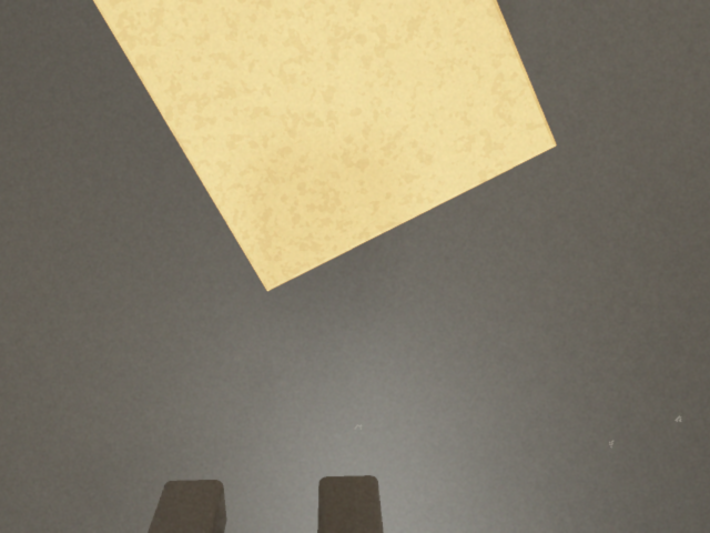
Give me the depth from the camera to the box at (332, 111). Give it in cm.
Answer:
roughly 15.2 cm
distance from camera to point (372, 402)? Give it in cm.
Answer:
roughly 23.3 cm
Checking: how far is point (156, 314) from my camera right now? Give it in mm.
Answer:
roughly 219 mm
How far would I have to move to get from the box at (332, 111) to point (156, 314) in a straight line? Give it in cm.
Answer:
roughly 10.2 cm
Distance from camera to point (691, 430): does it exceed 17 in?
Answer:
no
